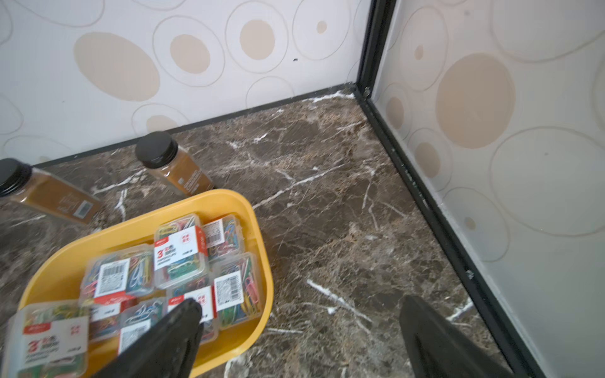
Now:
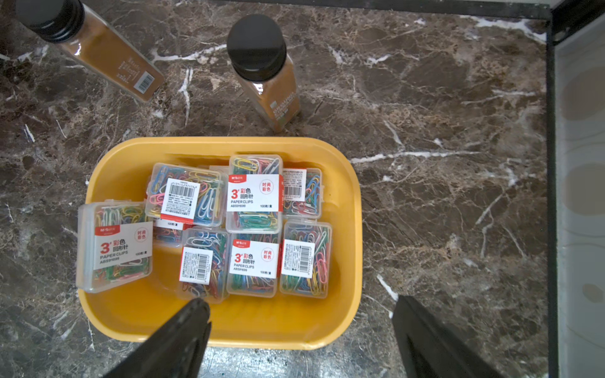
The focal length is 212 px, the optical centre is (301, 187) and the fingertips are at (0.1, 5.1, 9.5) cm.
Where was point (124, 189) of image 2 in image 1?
[59, 294]
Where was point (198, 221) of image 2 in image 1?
[131, 290]
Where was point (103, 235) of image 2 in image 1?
[32, 333]
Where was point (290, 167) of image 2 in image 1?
[208, 222]
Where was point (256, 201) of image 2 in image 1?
[179, 252]
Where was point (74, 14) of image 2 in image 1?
[23, 173]
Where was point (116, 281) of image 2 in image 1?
out of view
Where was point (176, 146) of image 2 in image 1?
[106, 237]
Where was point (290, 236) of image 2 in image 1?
[220, 275]
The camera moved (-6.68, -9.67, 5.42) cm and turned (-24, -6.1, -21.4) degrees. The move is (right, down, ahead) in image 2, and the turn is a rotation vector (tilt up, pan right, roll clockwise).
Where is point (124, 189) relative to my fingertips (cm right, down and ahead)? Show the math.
In image 1: (59, 294)
Lens distortion: small, but non-square pixels can throw off triangulation
Depth by eye ~ 21.6 cm
Right of the camera = (x - centre x) * depth / focal length = (124 - 301) * 21.6 / 212 = -18.0 cm
Down from the camera = (y - centre y) * depth / focal length = (189 - 187) * 21.6 / 212 = 0.2 cm
From the fingertips = (right, down, depth) - fingertips = (-18.0, 0.2, 21.6) - (0.1, 5.1, 9.5) = (-18.1, -4.9, 12.1) cm
Is that point where the fingertips would close? no
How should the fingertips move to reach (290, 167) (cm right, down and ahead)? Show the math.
In image 1: (208, 222)
Lens distortion: small, but non-square pixels can throw off triangulation
Depth by eye ~ 23.1 cm
Right of the camera = (x - centre x) * depth / focal length = (290 - 301) * 23.1 / 212 = -1.2 cm
Down from the camera = (y - centre y) * depth / focal length = (167 - 187) * 23.1 / 212 = -2.2 cm
From the fingertips = (right, down, depth) - fingertips = (-1.2, -2.2, 23.1) - (0.1, 5.1, 9.5) = (-1.3, -7.3, 13.6) cm
Is that point where the fingertips would close? no
